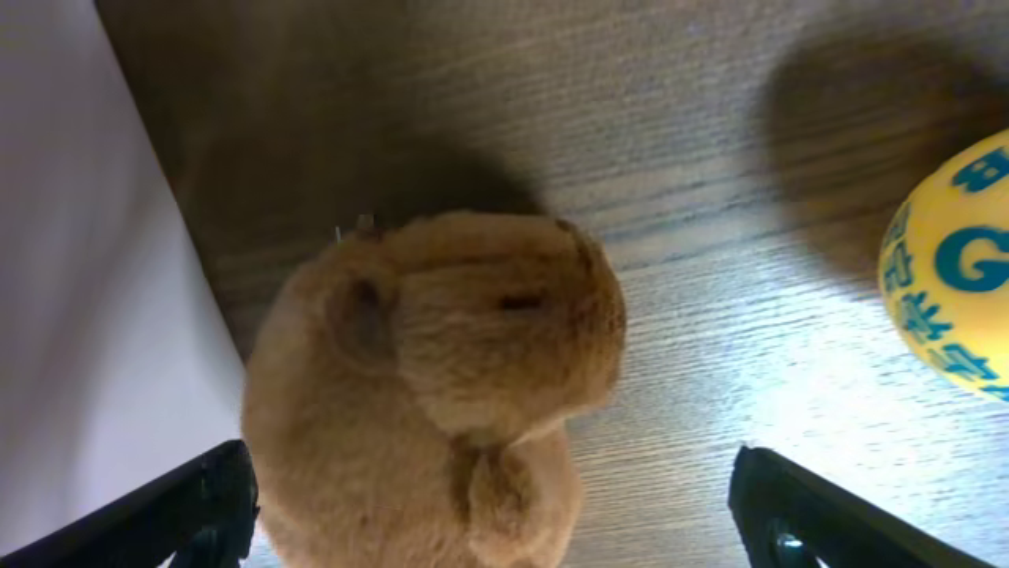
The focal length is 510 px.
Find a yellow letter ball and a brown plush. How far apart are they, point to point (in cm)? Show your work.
Yellow letter ball: pixel (943, 253), depth: about 10.8 cm
Brown plush: pixel (439, 346), depth: about 9.8 cm
Gap across the image: about 10.8 cm
Depth gap = 10.8 - 9.8 = 1.0 cm
Straight-line distance = sqrt(gap across the image^2 + depth gap^2) = sqrt(10.8^2 + 1.0^2) = 10.8 cm
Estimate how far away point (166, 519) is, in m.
0.069
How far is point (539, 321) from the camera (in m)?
0.098
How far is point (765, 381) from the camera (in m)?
0.165
